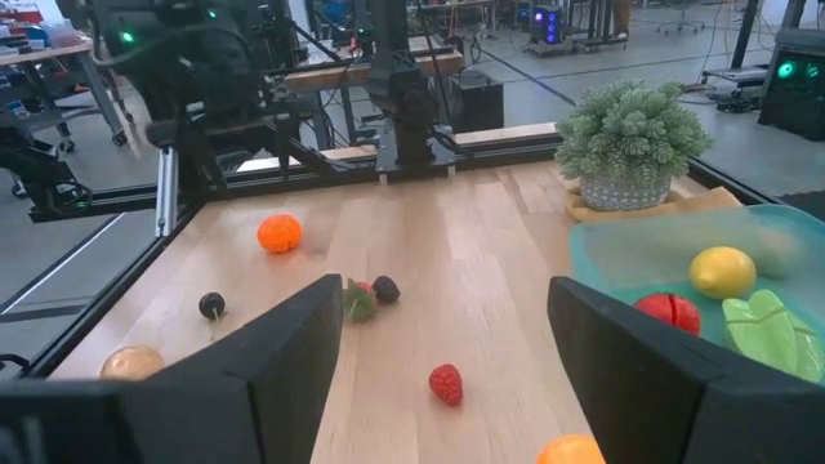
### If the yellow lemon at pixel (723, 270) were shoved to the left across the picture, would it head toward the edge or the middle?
the middle

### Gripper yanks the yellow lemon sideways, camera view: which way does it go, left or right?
left

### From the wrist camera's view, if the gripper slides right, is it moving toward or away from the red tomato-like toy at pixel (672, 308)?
toward

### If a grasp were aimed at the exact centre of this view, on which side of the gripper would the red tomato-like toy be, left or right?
right

